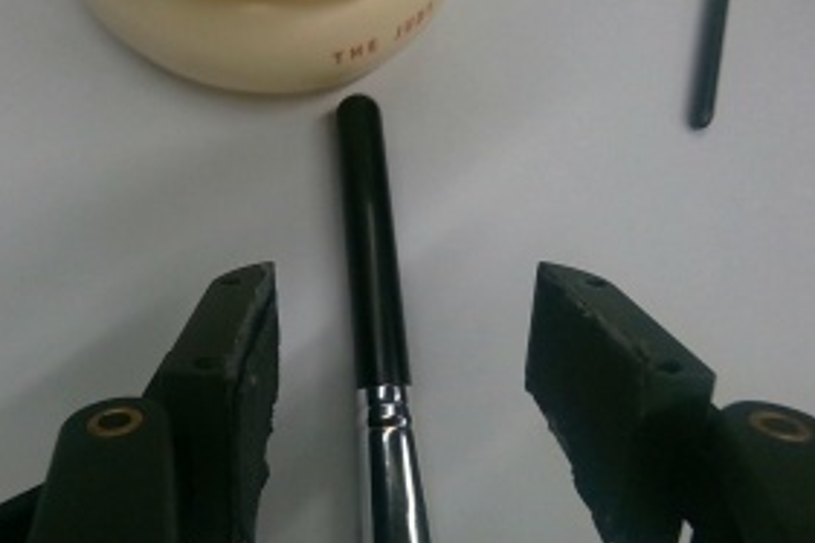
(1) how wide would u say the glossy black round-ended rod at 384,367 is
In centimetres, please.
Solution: Approx. 1.1 centimeters
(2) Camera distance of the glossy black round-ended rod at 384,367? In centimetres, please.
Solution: Approx. 13.8 centimeters
